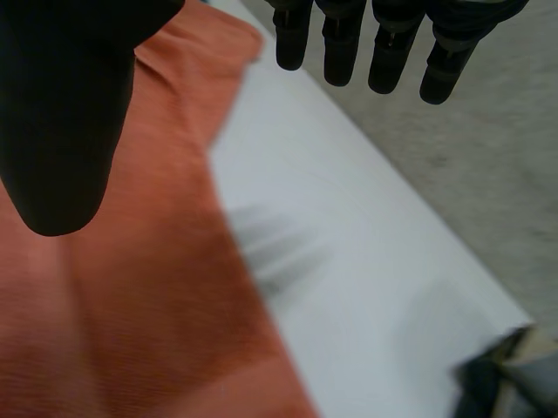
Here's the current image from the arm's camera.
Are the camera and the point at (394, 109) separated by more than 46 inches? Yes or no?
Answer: no
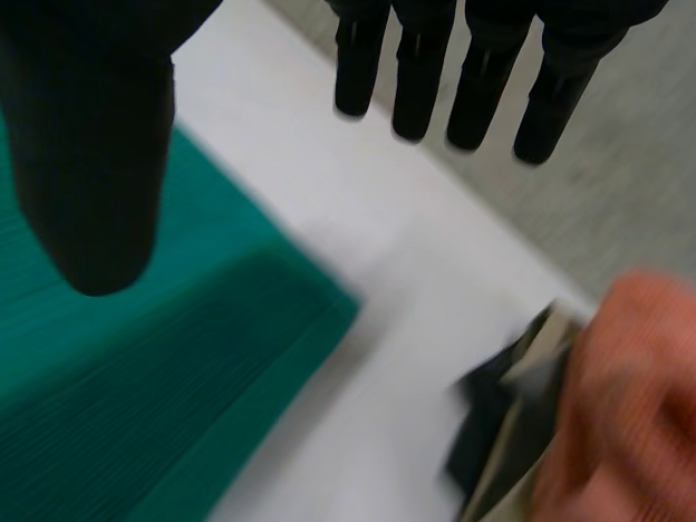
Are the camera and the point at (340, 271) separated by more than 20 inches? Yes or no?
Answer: no
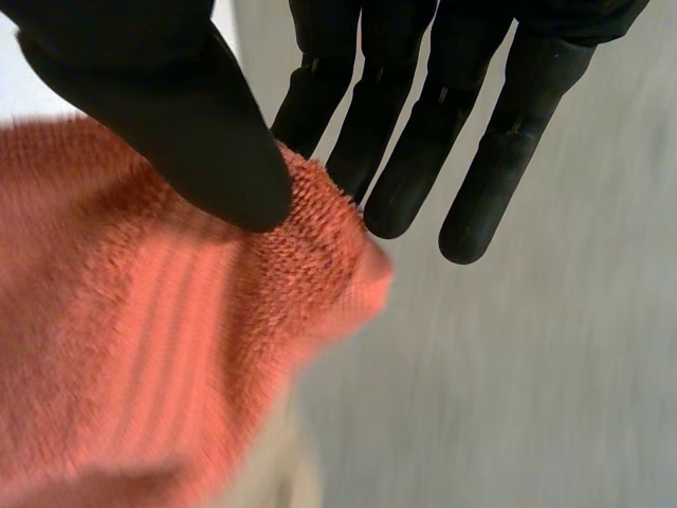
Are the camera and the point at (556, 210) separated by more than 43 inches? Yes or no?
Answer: no
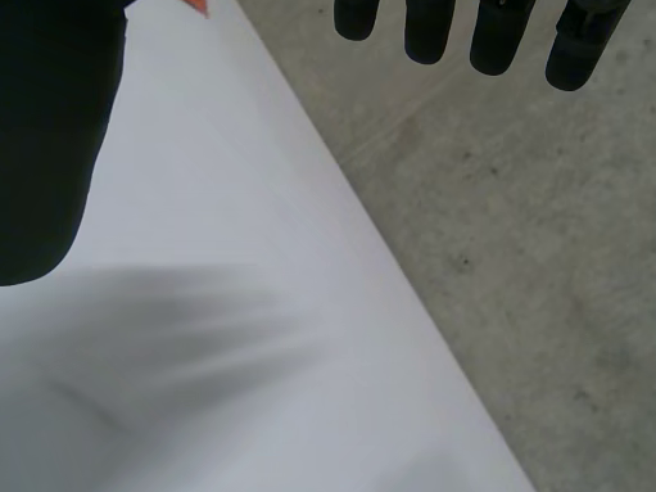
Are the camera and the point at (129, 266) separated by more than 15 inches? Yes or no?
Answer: no
